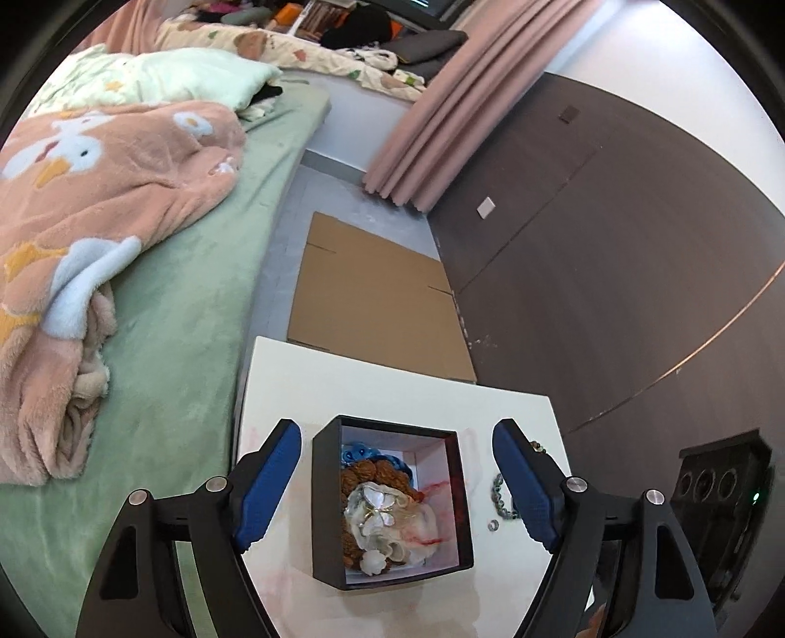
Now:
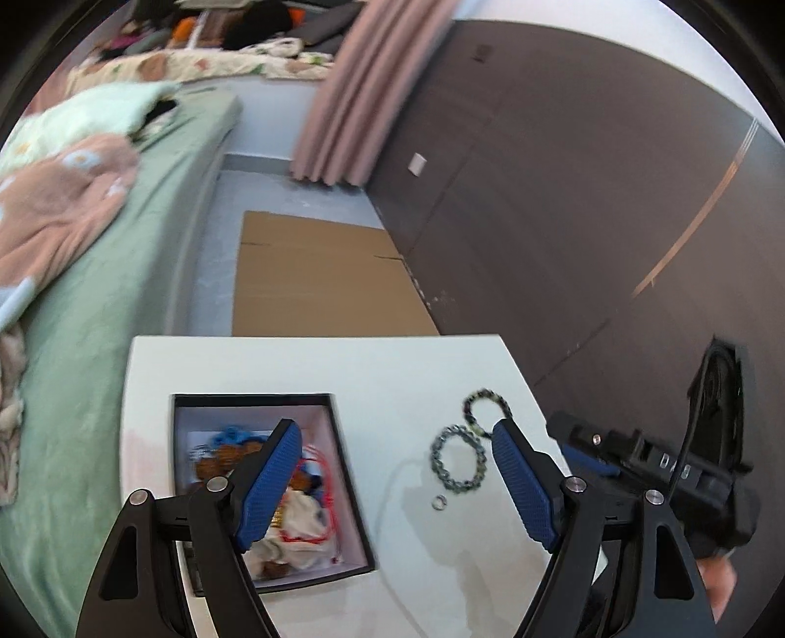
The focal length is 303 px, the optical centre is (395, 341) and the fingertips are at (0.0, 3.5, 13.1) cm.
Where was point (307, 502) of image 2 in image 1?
[422, 512]
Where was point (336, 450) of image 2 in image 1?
[450, 474]
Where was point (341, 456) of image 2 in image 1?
[459, 479]
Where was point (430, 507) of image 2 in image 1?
[488, 528]
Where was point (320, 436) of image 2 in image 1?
[432, 461]
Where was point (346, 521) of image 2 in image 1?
[452, 530]
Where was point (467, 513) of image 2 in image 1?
[511, 537]
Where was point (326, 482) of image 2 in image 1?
[433, 497]
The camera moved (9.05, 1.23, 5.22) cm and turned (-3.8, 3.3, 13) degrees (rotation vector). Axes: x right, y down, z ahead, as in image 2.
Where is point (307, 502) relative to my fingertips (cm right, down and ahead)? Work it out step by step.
Match in image 1: (422, 512)
Lens distortion: too large to triangulate
Depth by eye ≈ 16.5 cm
Right of the camera ≈ -5.5 cm
Down from the camera ≈ 10.1 cm
From the fingertips = (right, down, depth) - fingertips = (-5.5, 10.1, 16.5) - (0.0, 3.5, 13.1) = (-5.5, 6.6, 3.4) cm
Between the fingers? no
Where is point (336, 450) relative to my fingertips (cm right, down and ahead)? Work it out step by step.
Match in image 1: (450, 474)
Lens distortion: too large to triangulate
Depth by eye ≈ 17.1 cm
Right of the camera ≈ -3.5 cm
Down from the camera ≈ 6.6 cm
From the fingertips = (right, down, depth) - fingertips = (-3.5, 6.6, 17.1) - (0.0, 3.5, 13.1) = (-3.5, 3.1, 4.0) cm
Between the fingers? no
